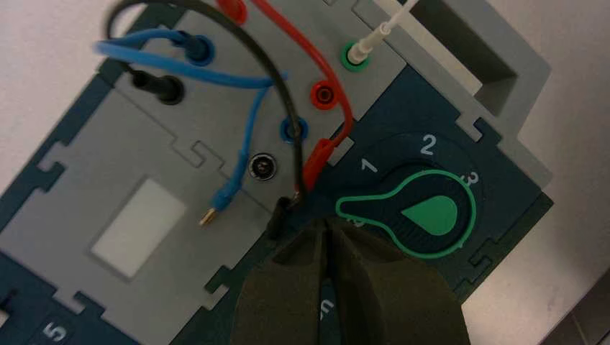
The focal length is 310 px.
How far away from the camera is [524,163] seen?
0.160 m

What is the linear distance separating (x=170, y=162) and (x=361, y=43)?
0.341ft

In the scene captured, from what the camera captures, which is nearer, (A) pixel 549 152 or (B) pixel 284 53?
(B) pixel 284 53

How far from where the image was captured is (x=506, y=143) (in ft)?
0.519

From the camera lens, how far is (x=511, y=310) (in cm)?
27.0

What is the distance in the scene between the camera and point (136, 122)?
148 mm

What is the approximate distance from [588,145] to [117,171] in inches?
13.39

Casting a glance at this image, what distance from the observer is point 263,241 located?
159 mm

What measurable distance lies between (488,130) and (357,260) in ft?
0.372

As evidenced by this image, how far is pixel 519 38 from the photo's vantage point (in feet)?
0.497

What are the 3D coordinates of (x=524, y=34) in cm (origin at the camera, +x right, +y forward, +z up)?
(16.9, 23.7, 10.8)

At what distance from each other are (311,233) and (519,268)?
0.243 meters

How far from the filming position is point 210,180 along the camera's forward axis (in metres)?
0.154

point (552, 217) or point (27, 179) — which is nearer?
point (27, 179)

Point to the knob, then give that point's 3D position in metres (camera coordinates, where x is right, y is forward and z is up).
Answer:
[420,214], at (0.052, 0.139, -0.018)

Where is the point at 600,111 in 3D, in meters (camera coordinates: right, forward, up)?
(0.239, 0.249, 0.051)

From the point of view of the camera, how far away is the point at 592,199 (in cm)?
25.9
